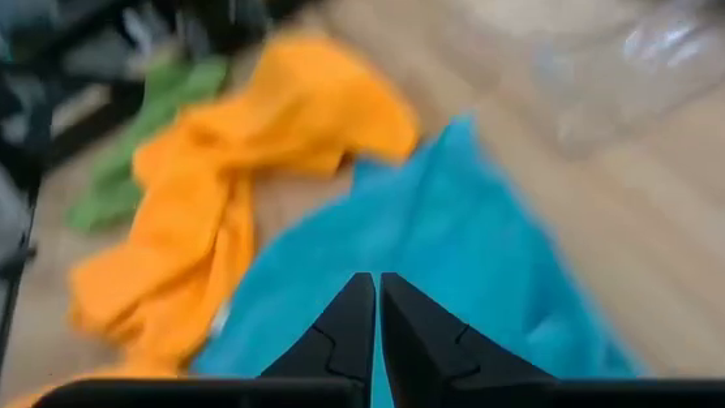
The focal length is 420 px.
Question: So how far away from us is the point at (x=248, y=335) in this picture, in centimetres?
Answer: About 32.2 cm

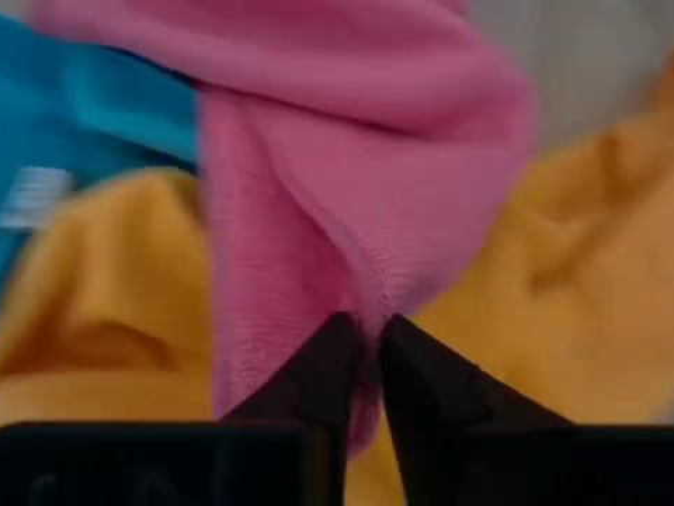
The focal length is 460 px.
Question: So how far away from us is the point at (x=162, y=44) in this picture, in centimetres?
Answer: About 14.2 cm

